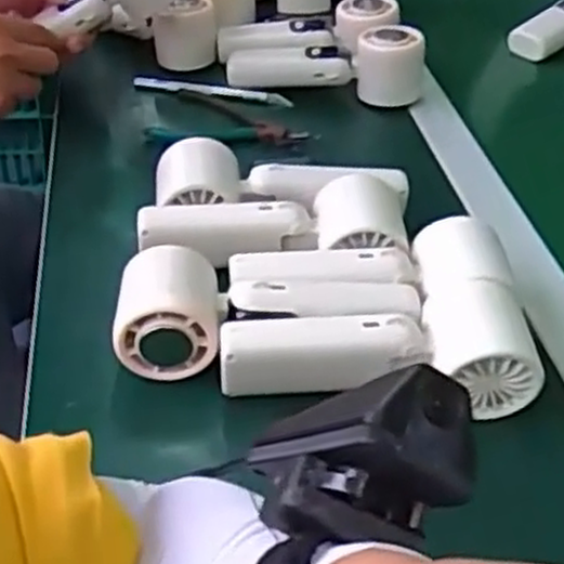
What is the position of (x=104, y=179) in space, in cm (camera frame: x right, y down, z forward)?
(-13.5, -7.8, 63.0)

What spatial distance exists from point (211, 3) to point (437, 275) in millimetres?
374

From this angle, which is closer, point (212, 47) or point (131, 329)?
point (131, 329)

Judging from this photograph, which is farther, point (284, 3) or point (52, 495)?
point (284, 3)

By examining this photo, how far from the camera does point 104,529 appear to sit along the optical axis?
0.27m

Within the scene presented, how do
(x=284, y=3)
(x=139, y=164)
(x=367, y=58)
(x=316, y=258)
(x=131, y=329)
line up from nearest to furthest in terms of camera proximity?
(x=131, y=329), (x=316, y=258), (x=139, y=164), (x=367, y=58), (x=284, y=3)

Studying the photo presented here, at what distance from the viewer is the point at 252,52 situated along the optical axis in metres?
0.74

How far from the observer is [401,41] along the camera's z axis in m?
0.70

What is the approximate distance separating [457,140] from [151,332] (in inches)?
12.81

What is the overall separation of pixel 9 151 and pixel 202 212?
2.289 feet

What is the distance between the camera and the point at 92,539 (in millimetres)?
265

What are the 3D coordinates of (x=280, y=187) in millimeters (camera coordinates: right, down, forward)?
(-1, -63, 557)

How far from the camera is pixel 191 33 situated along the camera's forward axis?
734 mm

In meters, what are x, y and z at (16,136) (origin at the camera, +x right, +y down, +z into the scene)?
(-0.361, -0.197, 1.118)

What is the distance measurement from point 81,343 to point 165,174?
12.2 cm

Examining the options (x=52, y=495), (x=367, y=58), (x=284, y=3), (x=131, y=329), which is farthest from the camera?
(x=284, y=3)

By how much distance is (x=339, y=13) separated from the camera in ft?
2.49

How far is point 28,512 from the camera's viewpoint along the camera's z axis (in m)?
0.25

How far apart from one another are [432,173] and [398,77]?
11.5 cm

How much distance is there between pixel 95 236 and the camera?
58.1 centimetres

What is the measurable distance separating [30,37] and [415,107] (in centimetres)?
32.4

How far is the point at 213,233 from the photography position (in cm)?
51.7
